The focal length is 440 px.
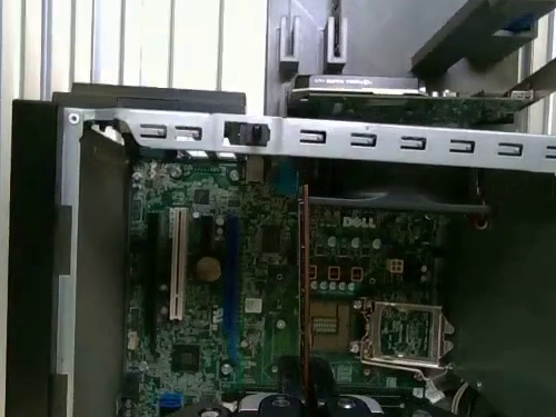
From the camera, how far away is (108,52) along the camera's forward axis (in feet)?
1.168

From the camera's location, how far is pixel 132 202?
346mm

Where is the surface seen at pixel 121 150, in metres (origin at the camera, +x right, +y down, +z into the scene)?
(-0.117, -0.043, 0.330)

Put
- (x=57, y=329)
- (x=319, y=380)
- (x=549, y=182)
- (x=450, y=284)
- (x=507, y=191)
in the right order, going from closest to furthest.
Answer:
(x=319, y=380), (x=57, y=329), (x=549, y=182), (x=507, y=191), (x=450, y=284)

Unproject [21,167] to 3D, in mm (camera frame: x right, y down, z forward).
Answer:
(-110, -18, 188)

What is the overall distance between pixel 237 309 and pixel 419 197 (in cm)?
19.0

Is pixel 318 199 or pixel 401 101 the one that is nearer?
pixel 318 199

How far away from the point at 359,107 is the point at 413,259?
0.430ft

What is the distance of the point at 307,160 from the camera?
0.217 meters

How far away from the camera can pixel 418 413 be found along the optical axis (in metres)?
0.104

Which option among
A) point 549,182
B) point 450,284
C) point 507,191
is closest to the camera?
point 549,182

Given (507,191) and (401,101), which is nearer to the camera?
(507,191)

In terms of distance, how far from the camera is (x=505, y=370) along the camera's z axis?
0.844 ft

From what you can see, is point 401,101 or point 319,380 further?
point 401,101

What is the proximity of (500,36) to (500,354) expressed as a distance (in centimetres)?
22.7

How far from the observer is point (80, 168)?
0.198 meters

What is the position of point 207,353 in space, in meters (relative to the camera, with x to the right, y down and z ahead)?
(-0.057, 0.116, 0.345)

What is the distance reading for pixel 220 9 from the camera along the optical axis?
1.184 feet

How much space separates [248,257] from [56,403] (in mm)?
182

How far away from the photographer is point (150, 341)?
33.8 centimetres

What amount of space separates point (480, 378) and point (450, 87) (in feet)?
0.744

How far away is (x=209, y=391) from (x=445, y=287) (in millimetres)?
207

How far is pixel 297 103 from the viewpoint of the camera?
1.011 feet
